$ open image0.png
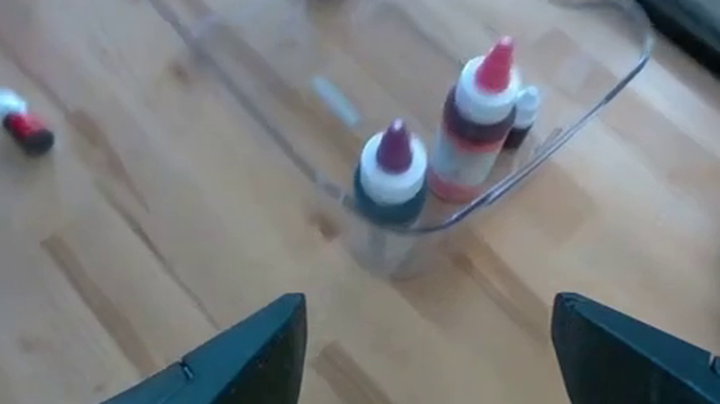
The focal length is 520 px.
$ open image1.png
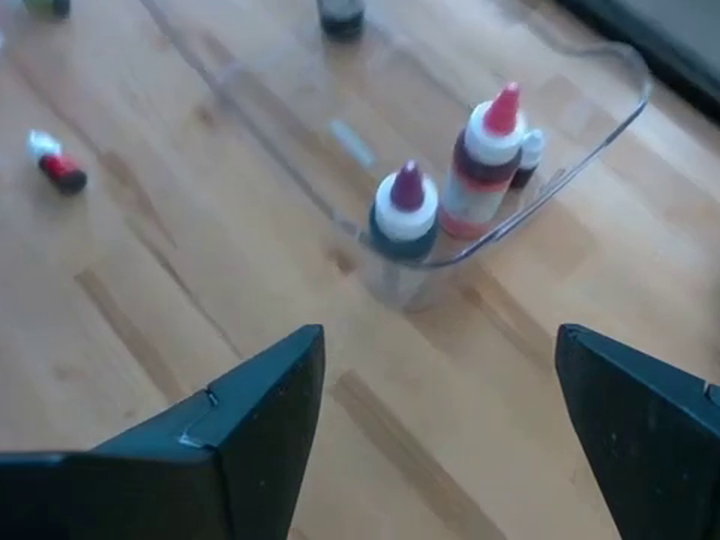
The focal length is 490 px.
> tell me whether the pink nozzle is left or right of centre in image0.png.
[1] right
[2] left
[1]
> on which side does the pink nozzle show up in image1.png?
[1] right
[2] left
[1]
